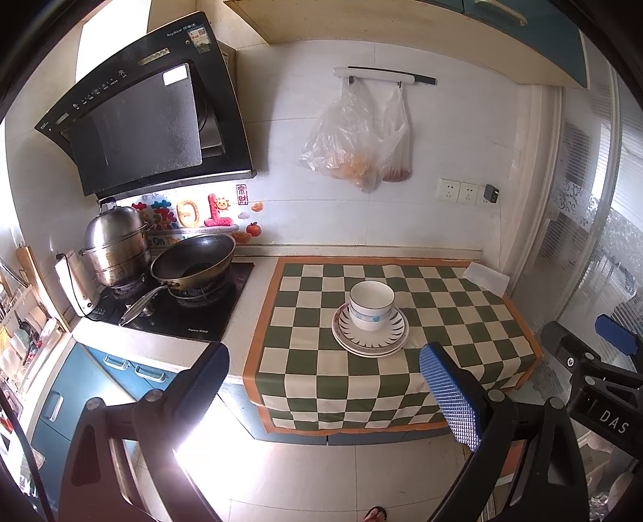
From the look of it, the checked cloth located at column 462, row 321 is 26.8in from the camera.
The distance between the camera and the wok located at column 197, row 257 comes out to 32.6in.
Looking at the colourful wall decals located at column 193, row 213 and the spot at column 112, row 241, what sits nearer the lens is the spot at column 112, row 241.
